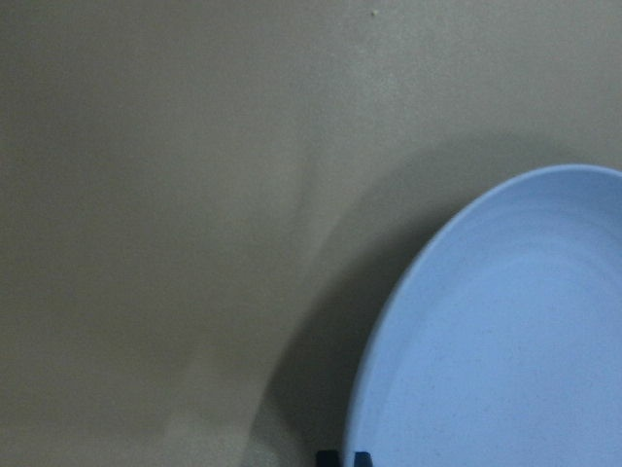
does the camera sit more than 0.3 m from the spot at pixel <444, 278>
No.
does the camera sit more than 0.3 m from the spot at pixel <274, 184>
No.
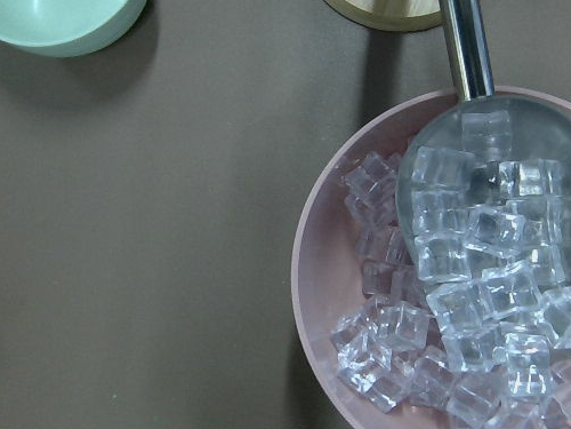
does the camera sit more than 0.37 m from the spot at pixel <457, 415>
No.
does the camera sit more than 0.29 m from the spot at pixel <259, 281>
Yes.
